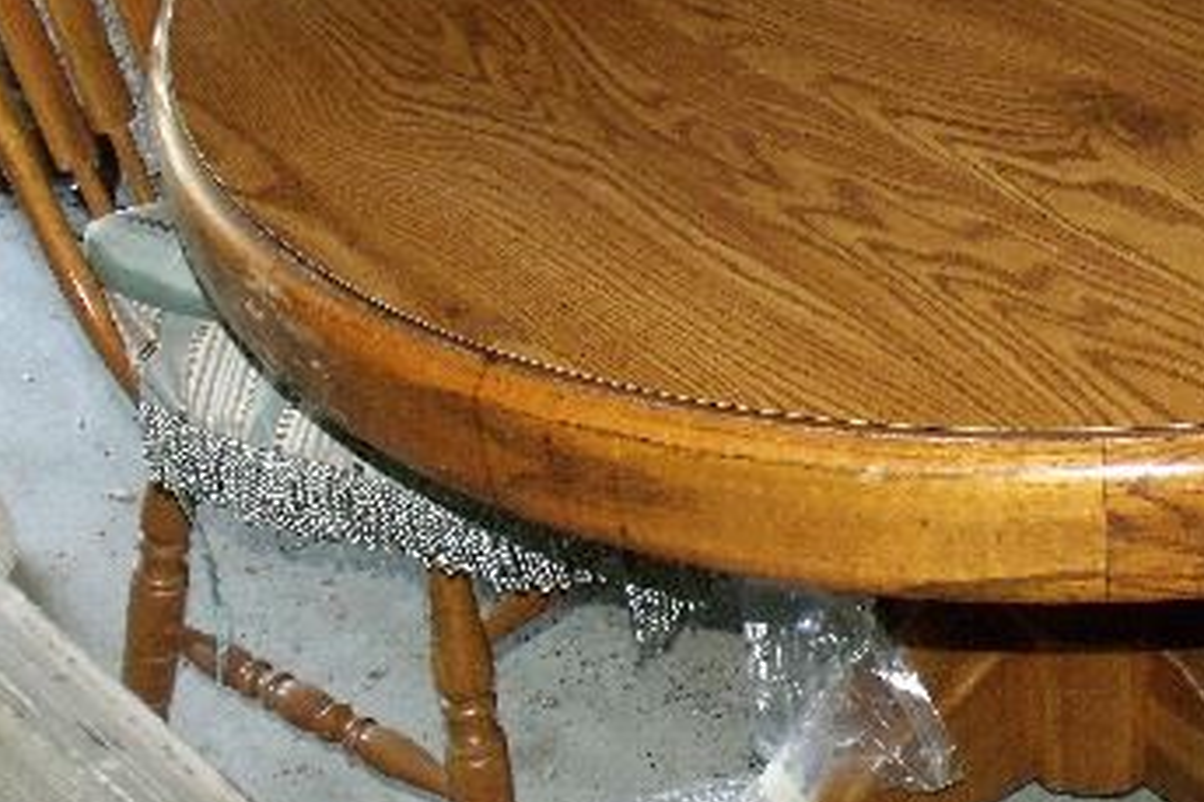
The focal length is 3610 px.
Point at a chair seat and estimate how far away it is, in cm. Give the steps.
Location: (288, 446)
Endpoints: (85, 250), (631, 607)
Size in the image = √((631 − 85)² + (607 − 250)²) = 652 px
True size ≈ 42.0 cm
Distance from the camera = focal length × true size / size in the image = 3610 × 42.0 / 652 = 232.5 cm
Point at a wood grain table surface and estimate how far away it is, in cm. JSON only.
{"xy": [1121, 162], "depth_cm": 195.2}
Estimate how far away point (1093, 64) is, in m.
2.042
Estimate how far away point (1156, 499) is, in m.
1.776
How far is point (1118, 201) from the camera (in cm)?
192.1
